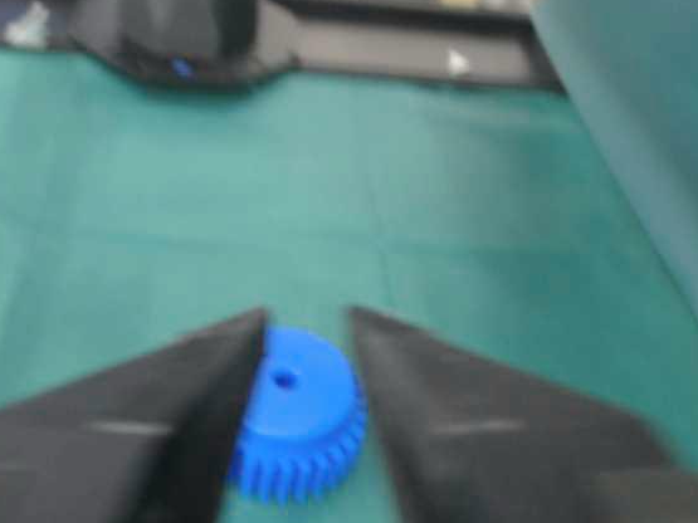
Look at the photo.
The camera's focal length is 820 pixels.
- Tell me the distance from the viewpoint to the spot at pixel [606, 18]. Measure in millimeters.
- Depth: 705 millimeters.
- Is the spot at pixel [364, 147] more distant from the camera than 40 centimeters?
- Yes.
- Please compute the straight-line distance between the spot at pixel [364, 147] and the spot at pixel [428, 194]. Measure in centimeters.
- Best guess: 7.1 centimeters.
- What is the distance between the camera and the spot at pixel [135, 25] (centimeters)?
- Estimated at 67.4 centimeters.
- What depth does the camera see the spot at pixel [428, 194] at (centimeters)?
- Somewhere near 62.0 centimeters.
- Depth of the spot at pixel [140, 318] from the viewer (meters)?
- I'd estimate 0.477 meters.
